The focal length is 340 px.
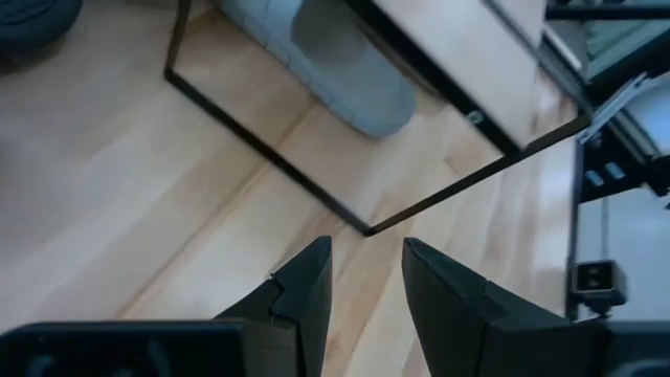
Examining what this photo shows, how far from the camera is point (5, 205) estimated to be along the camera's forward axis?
173 mm

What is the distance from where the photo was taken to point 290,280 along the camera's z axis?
74 millimetres

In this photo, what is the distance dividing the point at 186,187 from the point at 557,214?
461mm

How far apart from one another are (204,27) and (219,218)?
6.19 inches

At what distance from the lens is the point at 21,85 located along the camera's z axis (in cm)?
19.4

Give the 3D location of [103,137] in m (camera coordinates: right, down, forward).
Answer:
(-0.141, -0.033, 0.202)

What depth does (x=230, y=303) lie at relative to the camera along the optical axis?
204 millimetres

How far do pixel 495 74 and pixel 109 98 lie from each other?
0.769ft

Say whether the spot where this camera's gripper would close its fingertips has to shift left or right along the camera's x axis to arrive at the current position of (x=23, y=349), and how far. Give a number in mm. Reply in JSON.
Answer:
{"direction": "left", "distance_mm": 43}

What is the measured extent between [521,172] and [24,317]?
49.5 cm

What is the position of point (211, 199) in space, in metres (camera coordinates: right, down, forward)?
(-0.081, 0.005, 0.218)

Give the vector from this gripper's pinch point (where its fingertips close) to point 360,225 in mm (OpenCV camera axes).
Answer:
(8, 8, 166)

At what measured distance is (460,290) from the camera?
0.07 metres

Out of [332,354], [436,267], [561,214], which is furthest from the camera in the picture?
[561,214]

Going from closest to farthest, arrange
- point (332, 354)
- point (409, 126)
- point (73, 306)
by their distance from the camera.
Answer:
point (73, 306)
point (332, 354)
point (409, 126)

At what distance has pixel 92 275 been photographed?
17.9 centimetres

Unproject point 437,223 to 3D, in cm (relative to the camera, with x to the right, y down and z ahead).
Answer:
(9.9, 3.2, 34.0)

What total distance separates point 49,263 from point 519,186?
0.47m

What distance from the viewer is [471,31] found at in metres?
0.19

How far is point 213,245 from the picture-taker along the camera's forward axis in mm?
209

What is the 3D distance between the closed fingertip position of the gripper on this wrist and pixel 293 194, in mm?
148

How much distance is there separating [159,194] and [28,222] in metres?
0.06

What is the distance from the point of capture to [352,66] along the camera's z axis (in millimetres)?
309

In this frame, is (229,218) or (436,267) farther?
(229,218)

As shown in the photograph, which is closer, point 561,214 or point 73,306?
point 73,306

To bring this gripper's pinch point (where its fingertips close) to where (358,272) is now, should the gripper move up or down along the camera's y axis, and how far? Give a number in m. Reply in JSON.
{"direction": "down", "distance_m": 0.044}
